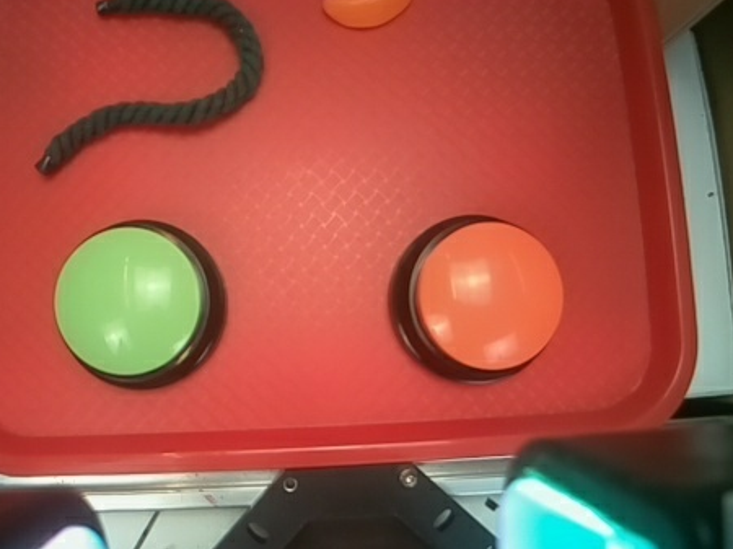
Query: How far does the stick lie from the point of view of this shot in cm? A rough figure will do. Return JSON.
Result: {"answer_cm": null}
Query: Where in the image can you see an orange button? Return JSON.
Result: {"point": [484, 295]}
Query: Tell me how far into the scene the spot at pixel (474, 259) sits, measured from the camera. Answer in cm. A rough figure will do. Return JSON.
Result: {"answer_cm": 26}
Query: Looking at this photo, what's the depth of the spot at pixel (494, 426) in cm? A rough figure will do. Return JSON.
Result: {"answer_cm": 28}
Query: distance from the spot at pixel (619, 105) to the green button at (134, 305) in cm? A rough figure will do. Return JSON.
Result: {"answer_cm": 29}
